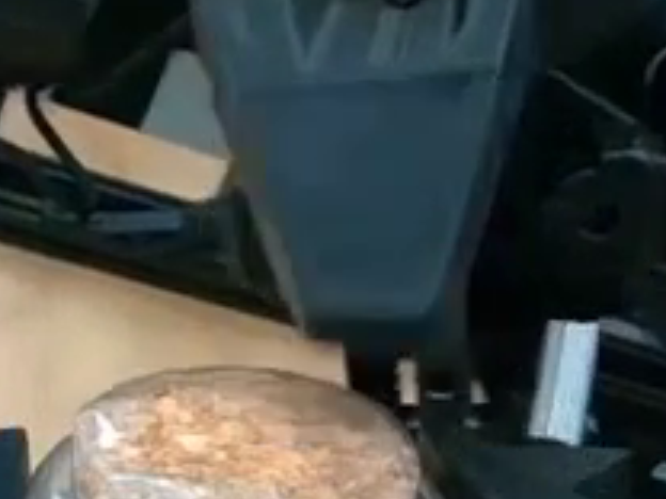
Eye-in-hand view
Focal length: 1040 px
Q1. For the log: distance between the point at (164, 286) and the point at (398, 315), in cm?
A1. About 50.6 cm.

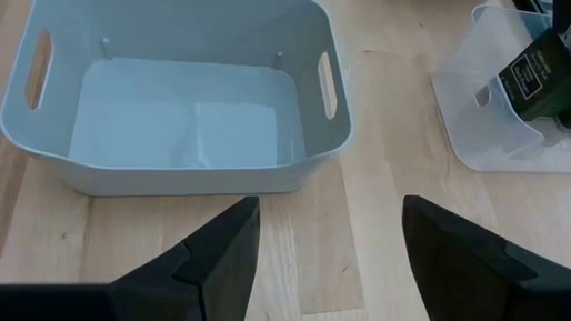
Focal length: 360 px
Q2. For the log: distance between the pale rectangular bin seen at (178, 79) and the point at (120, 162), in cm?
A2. About 8.7 cm.

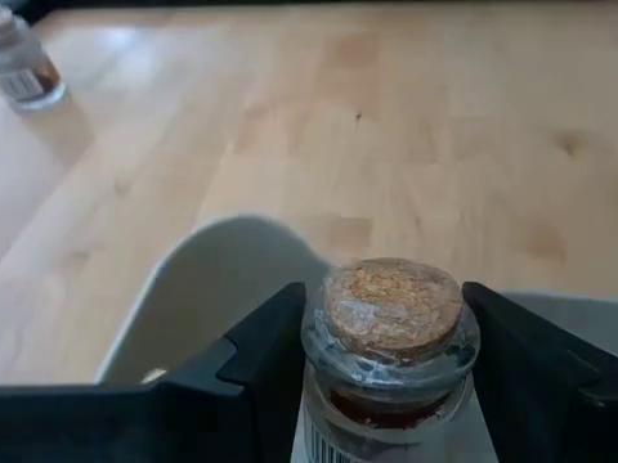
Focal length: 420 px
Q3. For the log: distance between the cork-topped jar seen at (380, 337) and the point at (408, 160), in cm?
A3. About 18.1 cm.

